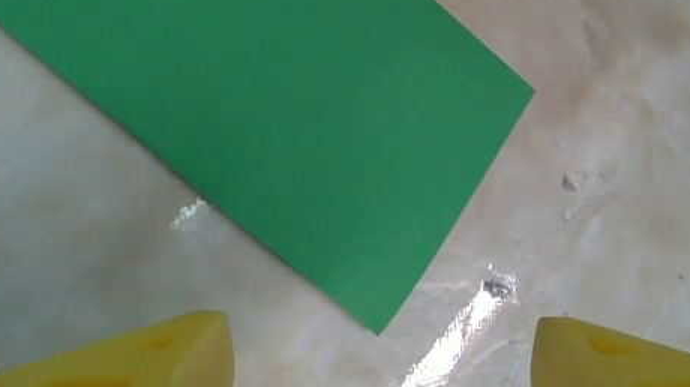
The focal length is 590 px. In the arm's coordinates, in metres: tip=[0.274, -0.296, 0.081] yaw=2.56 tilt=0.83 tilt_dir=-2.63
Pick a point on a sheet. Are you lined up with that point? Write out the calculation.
Sheet: pixel (209, 17)
Spot straight below the gripper: (266, 320)
Gap right in the image ≈ -0.021 m
Gap up in the image ≈ 0.079 m
Image right, in the arm's axes = (cos(yaw), sin(yaw)) = (cos(2.56), sin(2.56)) = (-0.836, 0.549)
Image up, in the arm's axes = (-sin(yaw), cos(yaw)) = (-0.549, -0.836)
Move = gap right × image right + gap up × image up = -0.021 × (-0.836, 0.549) + 0.079 × (-0.549, -0.836) = (-0.026, -0.078) m
Target = tip + move = (0.274, -0.296) + (-0.026, -0.078) = (0.248, -0.374) m
Length of the move = √((-0.026)² + (-0.078)²) = 0.082 m
Lined up (within 0.02 m)? 0.082 ≥ 0.02, so no
